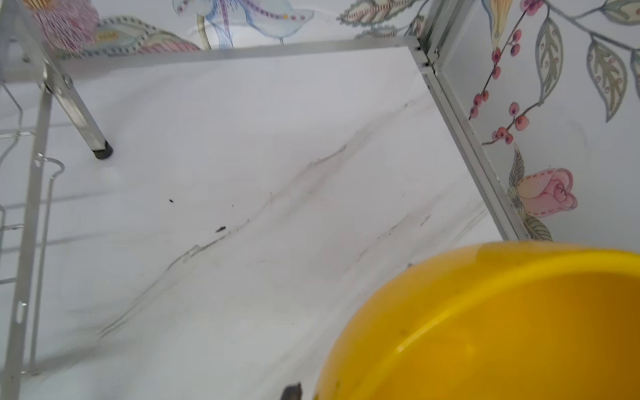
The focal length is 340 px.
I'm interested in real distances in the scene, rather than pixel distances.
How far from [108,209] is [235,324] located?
15.1 centimetres

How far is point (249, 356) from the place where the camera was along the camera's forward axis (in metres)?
0.259

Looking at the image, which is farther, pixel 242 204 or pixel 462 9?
pixel 462 9

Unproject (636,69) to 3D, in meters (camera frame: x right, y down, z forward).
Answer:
(0.251, -0.096, 0.283)

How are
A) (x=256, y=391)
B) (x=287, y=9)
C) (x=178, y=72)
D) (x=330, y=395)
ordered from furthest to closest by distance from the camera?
(x=287, y=9) > (x=178, y=72) > (x=256, y=391) > (x=330, y=395)

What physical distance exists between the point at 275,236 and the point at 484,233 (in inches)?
8.02

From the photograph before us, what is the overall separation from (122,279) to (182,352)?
0.076m

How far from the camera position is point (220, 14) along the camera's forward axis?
1.374 feet

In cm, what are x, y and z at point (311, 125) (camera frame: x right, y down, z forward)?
(-1.0, -7.6, 37.4)

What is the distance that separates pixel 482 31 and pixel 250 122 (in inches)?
12.03

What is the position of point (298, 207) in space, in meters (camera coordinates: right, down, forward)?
(-0.021, 0.007, 0.325)

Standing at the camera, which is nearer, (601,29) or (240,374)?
(240,374)

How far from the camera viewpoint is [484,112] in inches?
17.46

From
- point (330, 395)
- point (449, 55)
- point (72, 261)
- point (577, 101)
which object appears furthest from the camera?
point (449, 55)

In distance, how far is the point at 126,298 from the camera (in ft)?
0.872

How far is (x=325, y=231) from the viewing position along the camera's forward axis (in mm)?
317

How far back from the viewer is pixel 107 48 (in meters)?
0.406

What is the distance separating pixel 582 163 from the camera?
1.090 ft

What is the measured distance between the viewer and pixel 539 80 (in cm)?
36.6

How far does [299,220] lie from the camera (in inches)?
12.55

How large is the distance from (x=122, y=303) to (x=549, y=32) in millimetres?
456

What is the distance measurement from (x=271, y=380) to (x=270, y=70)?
310mm

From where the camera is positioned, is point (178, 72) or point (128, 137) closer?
point (128, 137)
